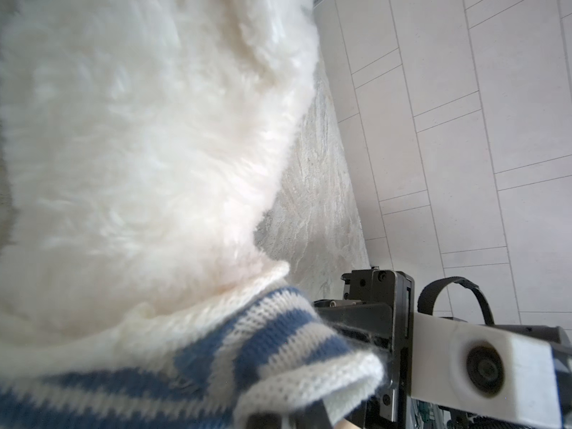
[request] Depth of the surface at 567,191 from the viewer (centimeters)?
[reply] 49 centimeters.
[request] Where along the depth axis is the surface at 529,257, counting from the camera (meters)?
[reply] 0.54 meters.
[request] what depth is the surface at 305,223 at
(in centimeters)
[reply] 42 centimeters.
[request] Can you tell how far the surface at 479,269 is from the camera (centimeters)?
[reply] 59 centimeters.
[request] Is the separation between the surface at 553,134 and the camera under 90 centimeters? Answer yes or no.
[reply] Yes.
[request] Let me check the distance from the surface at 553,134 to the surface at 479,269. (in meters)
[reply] 0.30 meters.
